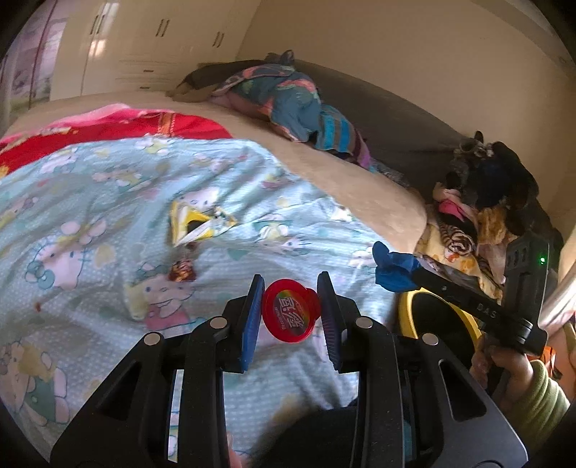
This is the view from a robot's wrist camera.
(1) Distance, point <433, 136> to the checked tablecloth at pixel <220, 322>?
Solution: no checked tablecloth in this image
(2) Is a blue cartoon-print blanket visible? (Y/N)
Solution: Y
(3) depth check: point <295, 394> beyond point <418, 103>? (Y/N)
Solution: N
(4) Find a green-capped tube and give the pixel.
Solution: green-capped tube not visible
(5) What is the distance between the camera and point <173, 121>?
Solution: about 21.5 inches
(6) What's the z-distance of the yellow wrapper from the camera?
Solution: about 12.0 inches
